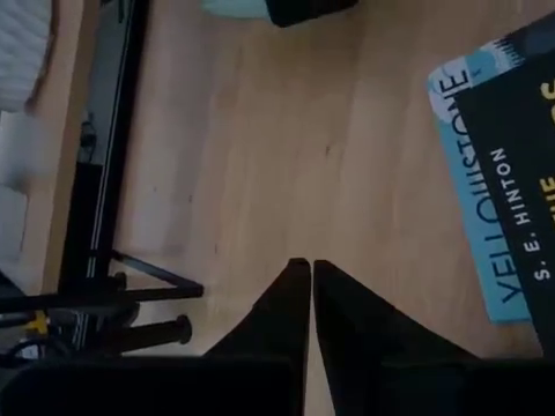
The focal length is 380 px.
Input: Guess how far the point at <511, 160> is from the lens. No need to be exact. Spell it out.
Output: Eighteen centimetres.
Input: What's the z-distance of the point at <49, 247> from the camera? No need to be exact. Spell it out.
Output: Twenty-six centimetres.
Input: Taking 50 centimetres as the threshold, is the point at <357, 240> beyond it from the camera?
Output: No.
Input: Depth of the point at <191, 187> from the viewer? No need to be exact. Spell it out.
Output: Forty centimetres.
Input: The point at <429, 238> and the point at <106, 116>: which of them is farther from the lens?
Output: The point at <106, 116>.
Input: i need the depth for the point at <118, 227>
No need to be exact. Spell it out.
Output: Forty-nine centimetres.
